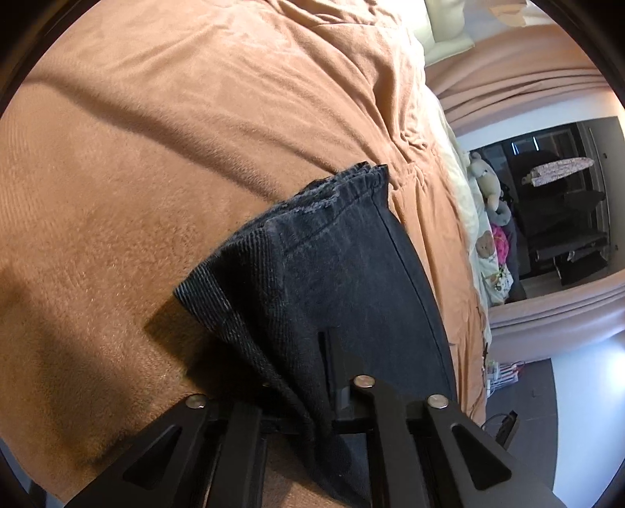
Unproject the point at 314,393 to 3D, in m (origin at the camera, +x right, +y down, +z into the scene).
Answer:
(0.000, 0.041, 0.072)

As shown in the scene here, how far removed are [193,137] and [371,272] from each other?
0.148m

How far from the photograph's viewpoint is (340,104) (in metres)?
0.240

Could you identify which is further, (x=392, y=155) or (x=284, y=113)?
(x=392, y=155)

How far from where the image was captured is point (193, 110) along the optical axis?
9.1cm

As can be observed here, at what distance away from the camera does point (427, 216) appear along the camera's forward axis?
1.383ft

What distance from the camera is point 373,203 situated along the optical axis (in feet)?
0.681

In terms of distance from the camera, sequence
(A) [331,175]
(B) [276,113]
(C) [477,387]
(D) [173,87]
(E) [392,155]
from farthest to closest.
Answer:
(C) [477,387] > (E) [392,155] > (A) [331,175] > (B) [276,113] > (D) [173,87]

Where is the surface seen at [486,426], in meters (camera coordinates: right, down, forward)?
(1.342, 1.218, 1.192)

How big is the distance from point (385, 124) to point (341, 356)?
40.8 centimetres

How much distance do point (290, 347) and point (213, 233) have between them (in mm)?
55

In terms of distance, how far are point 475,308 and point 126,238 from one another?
922 millimetres

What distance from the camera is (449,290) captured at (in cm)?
42.9

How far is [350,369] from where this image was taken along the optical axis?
0.282ft

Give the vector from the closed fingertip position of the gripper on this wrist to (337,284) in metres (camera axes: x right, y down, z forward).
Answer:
(0.014, -0.026, 0.014)

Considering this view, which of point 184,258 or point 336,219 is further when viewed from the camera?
point 336,219

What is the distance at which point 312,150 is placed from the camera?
0.166 m

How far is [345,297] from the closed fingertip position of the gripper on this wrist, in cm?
3.2

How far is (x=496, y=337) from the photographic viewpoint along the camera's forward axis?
1368mm

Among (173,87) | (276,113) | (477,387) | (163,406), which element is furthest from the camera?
(477,387)

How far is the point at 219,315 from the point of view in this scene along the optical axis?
69 millimetres

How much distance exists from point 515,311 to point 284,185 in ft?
6.073

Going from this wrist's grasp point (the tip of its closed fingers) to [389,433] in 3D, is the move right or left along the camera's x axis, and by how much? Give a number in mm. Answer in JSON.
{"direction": "right", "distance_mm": 21}

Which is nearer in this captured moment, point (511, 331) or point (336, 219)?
point (336, 219)

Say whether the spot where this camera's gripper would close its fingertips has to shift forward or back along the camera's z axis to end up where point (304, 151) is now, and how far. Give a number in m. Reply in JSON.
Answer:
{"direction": "forward", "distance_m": 0.028}

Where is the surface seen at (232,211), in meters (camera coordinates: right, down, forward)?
(-0.037, -0.027, 0.101)
